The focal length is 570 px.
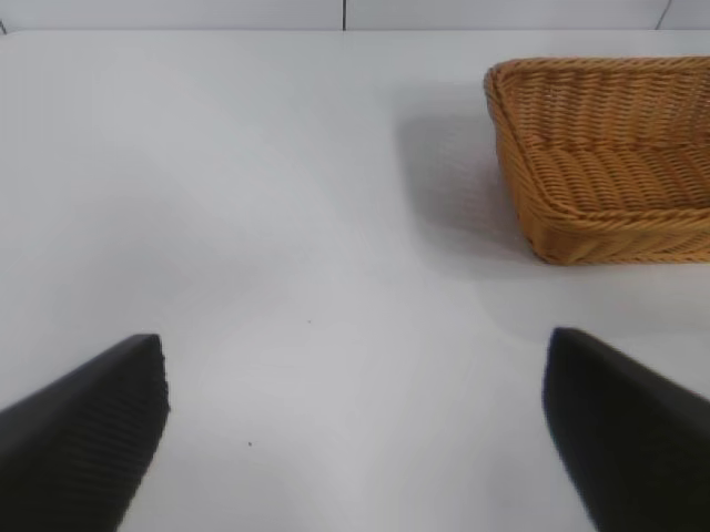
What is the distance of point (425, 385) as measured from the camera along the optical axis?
15.50 inches

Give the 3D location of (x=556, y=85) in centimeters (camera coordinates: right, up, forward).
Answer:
(17.2, 14.6, 51.0)

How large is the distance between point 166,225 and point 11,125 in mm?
210

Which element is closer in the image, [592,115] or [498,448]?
[498,448]

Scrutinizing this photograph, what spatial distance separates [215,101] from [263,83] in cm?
5.6

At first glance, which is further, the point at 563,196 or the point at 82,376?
the point at 563,196

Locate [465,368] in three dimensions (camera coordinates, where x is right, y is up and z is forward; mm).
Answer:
(73, -83, 403)

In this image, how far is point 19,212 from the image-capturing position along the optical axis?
48.0 centimetres

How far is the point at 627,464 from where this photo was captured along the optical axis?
94 millimetres

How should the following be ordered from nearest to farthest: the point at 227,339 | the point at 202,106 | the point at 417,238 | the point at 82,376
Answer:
the point at 82,376 → the point at 227,339 → the point at 417,238 → the point at 202,106

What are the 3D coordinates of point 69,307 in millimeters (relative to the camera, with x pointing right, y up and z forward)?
(-214, -41, 422)

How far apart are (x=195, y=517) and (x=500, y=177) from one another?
1.227 feet

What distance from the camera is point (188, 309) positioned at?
1.395ft

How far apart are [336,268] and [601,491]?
361 mm

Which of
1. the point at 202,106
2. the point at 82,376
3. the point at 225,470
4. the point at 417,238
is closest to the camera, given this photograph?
the point at 82,376

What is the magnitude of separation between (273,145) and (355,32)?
0.721ft

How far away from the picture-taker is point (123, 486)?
10.6cm

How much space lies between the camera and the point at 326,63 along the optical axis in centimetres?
63.8

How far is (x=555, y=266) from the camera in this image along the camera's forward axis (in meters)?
0.47

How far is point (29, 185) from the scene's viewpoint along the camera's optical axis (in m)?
0.50

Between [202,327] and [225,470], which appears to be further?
[202,327]

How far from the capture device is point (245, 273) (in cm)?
44.9

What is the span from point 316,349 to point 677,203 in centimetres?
34.0
